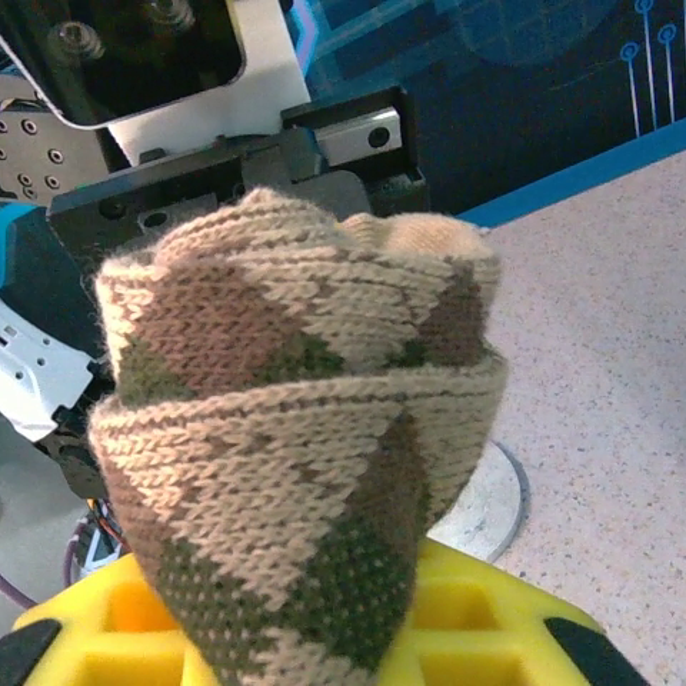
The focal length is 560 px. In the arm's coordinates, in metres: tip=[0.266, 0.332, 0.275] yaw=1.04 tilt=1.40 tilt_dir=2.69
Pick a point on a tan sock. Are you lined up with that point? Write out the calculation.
Tan sock: at (293, 429)
Spot straight below the gripper: (302, 556)
Gap right in the picture ≈ 0.018 m
Gap up in the picture ≈ -0.014 m (measured parallel to the ground, though from here the point appears above the landing spot)
Picture right, in the arm's axes = (cos(yaw), sin(yaw)) = (cos(1.04), sin(1.04)) = (0.506, 0.862)
Picture up, in the arm's axes = (-sin(yaw), cos(yaw)) = (-0.862, 0.506)
Move = gap right · picture right + gap up · picture up = 0.018 · (0.506, 0.862) + (-0.014) · (-0.862, 0.506) = (0.021, 0.008) m
Target = tip + move = (0.266, 0.332) + (0.021, 0.008) = (0.287, 0.340) m
Distance to move = √(0.021² + 0.008²) = 0.022 m
Lined up (within 0.02 m)? 0.022 ≥ 0.02, so no
